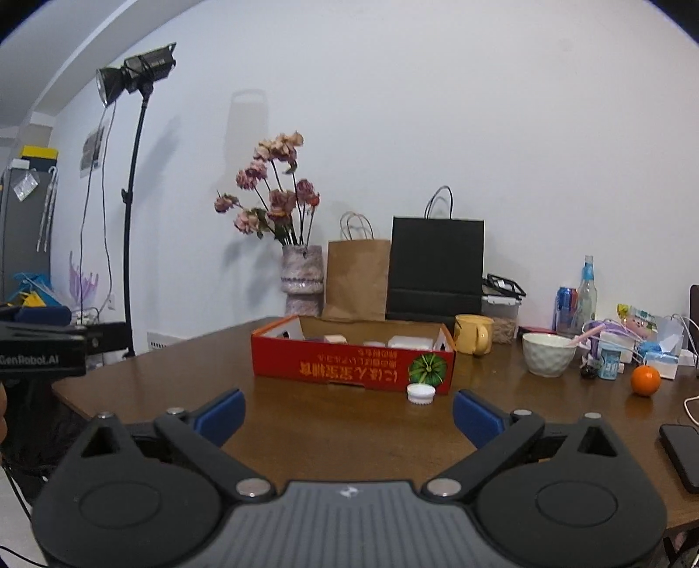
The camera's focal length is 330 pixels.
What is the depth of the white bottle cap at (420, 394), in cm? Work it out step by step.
True size ≈ 4.0 cm
Endpoints: (406, 394), (435, 394)
Size in pixels = 435 − 406 = 29 px
Depth = focal length × true size ÷ size in pixels = 330 × 4.0 ÷ 29 = 45.5 cm
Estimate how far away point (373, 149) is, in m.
0.932
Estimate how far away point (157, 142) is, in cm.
123.0
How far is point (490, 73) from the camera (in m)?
0.762
